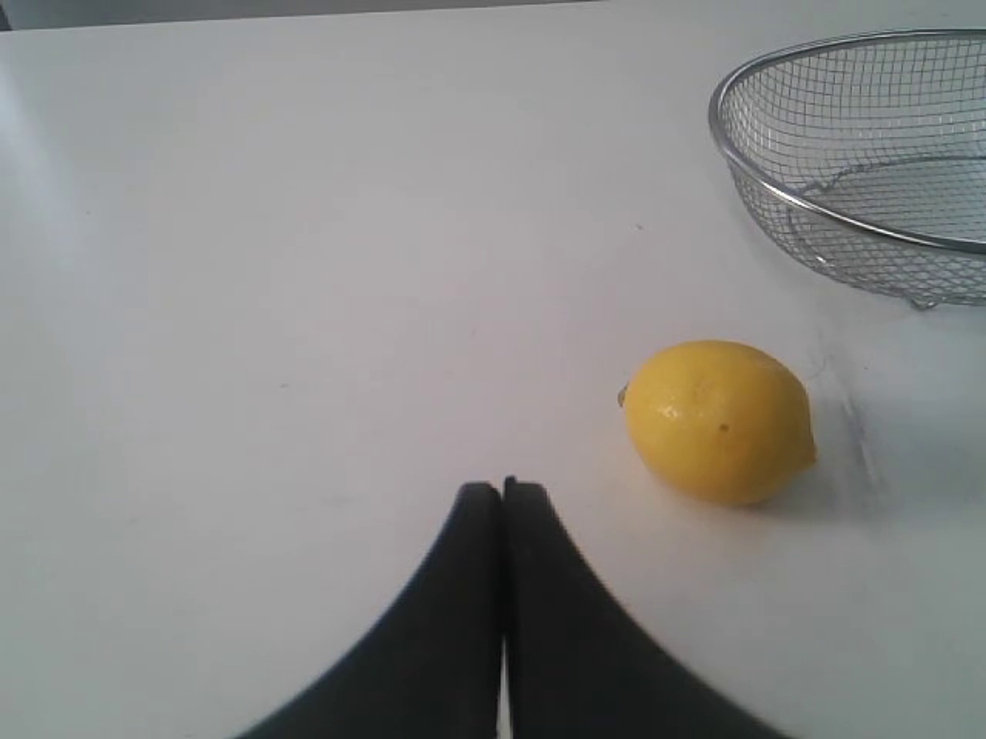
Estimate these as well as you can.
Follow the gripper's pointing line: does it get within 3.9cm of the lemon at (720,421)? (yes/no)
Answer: No.
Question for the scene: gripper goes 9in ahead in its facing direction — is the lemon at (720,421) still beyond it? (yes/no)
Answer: No.
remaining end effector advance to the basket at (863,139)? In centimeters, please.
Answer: 35.2cm.
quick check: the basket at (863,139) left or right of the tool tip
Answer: Right.
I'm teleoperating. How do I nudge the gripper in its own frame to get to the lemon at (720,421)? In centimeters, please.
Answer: Right 6.9cm, down 3.6cm, forward 11.1cm.
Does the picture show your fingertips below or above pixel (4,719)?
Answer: Above.
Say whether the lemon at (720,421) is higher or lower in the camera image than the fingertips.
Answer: Higher.
